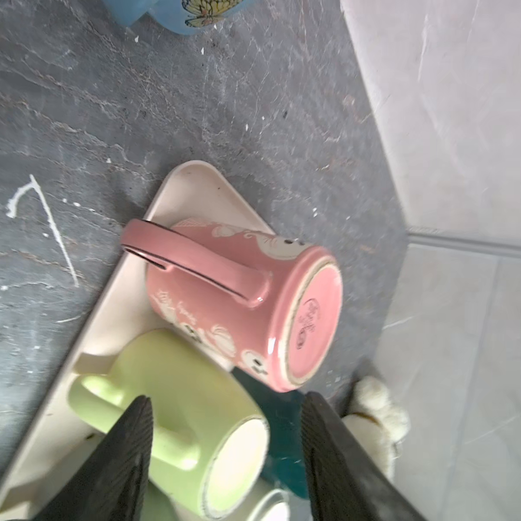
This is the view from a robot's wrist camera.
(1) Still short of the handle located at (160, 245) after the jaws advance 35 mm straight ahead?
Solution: yes
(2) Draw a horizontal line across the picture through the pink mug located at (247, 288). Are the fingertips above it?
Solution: no
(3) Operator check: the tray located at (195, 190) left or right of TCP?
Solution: left
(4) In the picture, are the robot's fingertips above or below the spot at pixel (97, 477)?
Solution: above
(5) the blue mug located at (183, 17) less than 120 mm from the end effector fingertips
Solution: no
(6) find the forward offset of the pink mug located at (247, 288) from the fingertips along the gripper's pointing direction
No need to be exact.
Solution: 65 mm
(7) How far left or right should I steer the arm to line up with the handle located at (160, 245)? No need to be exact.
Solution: left 37 mm
